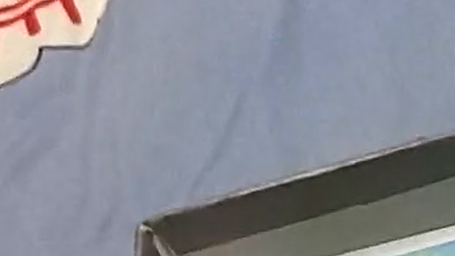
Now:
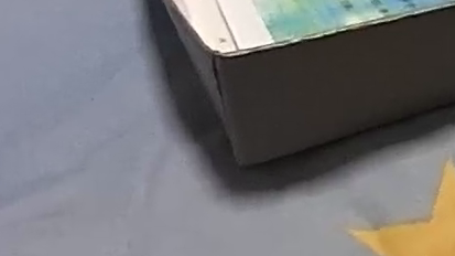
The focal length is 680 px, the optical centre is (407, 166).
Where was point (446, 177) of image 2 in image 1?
out of view
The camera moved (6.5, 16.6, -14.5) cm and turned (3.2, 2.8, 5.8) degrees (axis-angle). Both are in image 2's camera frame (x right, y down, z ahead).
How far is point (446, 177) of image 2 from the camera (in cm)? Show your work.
In image 1: out of view, so can't triangulate
Depth: about 18.3 cm
